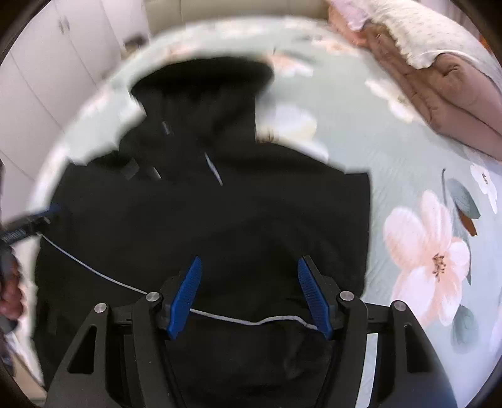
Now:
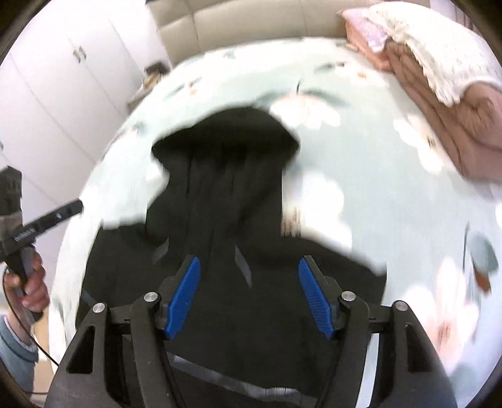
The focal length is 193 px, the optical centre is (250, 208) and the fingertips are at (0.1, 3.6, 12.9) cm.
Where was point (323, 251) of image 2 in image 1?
[300, 156]
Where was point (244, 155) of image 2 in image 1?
[218, 88]
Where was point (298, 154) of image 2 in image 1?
[272, 85]
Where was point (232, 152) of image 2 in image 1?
[207, 85]
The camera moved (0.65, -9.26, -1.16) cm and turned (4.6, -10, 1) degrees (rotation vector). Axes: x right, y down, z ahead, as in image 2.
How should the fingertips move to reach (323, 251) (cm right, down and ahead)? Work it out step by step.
Same point in image 1: (300, 156)
Lens distortion: small
Corrected for the turn = (300, 156) rotated by (-4.6, 10, -1) degrees = (336, 168)
Parallax in y = 168 - 251 = -83 px
Pixels from centre = 168 - 208 = -40 px
Depth = (focal length * move down - pixels from centre * move ahead) / parallax = (193 * (-9.26) - (-40) * (-1.16)) / (-83) = (-1787.18 - 46.4) / (-83) = -1833.58 / (-83) = 22.1 cm
Right of the camera ~ 9.0 cm
Down from the camera ~ 5.2 cm
From the fingertips = (right, down, depth) - fingertips = (9.0, 5.2, 22.1) - (0.1, 3.6, 12.9) = (8.9, 1.6, 9.2) cm
Would closing now pinch that exact spot? no
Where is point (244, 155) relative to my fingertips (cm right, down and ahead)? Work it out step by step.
Same point in image 1: (218, 88)
Lens distortion: too large to triangulate
Depth ~ 27.8 cm
Right of the camera ~ -0.9 cm
Down from the camera ~ -7.9 cm
From the fingertips = (right, down, depth) - fingertips = (-0.9, -7.9, 27.8) - (0.1, 3.6, 12.9) = (-1.0, -11.5, 14.9) cm
Would closing now pinch that exact spot? no
